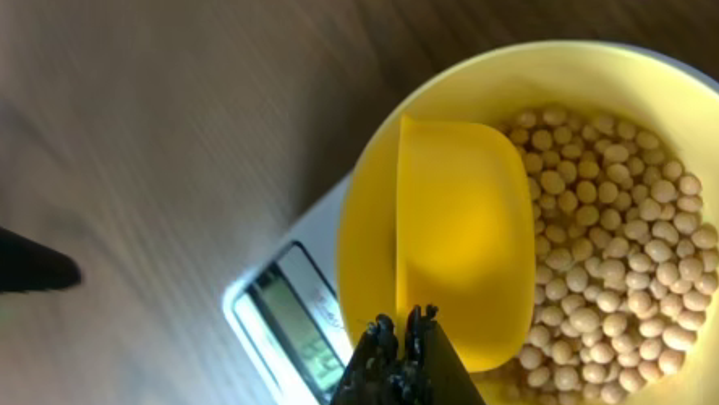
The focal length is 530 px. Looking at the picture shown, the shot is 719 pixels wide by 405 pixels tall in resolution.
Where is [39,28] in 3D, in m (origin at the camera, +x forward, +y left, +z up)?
(0.340, 0.204, 0.112)

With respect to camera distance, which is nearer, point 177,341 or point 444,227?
point 444,227

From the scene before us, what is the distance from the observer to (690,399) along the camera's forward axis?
5.54 inches

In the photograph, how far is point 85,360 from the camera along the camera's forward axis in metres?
0.324

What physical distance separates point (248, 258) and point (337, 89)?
0.097 metres

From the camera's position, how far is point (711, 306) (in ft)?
0.490

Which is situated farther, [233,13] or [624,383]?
[233,13]

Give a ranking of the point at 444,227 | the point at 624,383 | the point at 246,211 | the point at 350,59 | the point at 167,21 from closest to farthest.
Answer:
the point at 444,227 < the point at 624,383 < the point at 350,59 < the point at 246,211 < the point at 167,21

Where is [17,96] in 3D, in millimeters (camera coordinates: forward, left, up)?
(349, 222, 69)

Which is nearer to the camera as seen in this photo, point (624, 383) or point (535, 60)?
point (535, 60)

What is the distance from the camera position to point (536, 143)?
16.4 centimetres

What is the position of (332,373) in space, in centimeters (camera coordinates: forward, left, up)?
(23.3, 1.1, -7.4)

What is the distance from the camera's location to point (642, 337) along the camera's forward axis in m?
0.158

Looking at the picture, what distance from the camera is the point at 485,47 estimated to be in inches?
8.73

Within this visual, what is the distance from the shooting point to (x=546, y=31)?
211mm

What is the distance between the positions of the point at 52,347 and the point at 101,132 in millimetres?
137

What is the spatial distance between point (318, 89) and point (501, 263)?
169 millimetres

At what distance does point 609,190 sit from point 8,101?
0.370 meters

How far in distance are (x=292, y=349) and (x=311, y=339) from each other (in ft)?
0.041

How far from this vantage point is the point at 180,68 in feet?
0.959

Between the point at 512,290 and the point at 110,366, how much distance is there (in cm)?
28.1

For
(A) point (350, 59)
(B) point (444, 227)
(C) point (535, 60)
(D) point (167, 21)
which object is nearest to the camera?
(B) point (444, 227)

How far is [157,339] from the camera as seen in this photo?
301 millimetres
